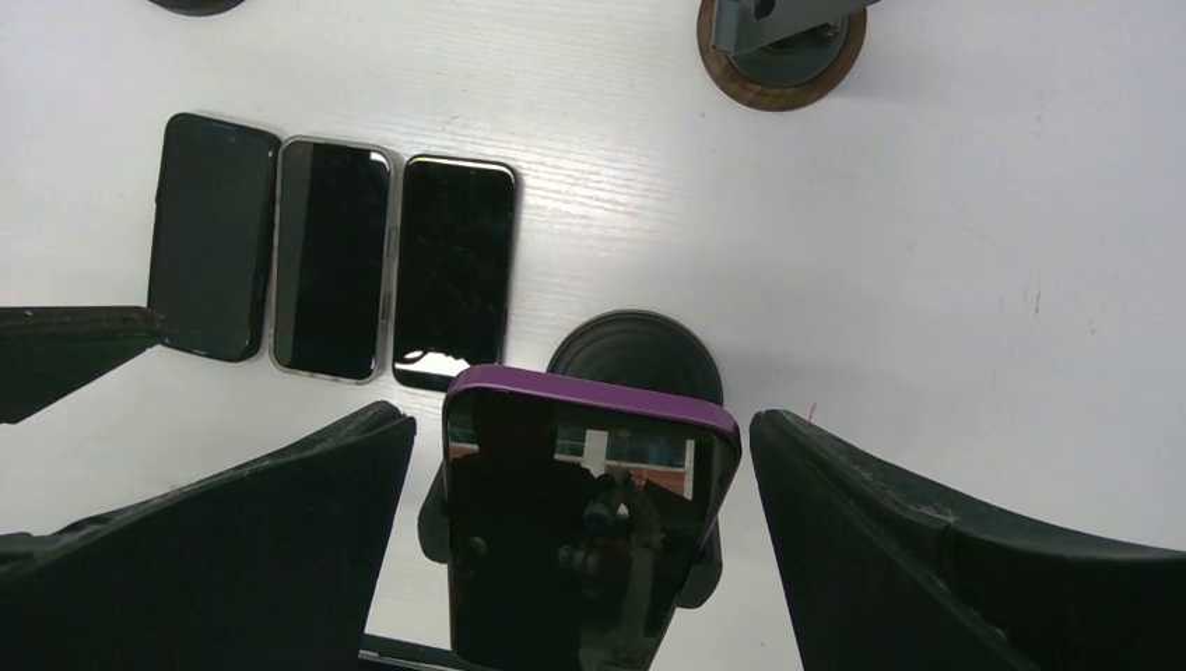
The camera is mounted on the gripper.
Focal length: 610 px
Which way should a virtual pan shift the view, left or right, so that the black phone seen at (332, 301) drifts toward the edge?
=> Right.
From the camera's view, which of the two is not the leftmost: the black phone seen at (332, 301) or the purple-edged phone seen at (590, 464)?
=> The purple-edged phone.
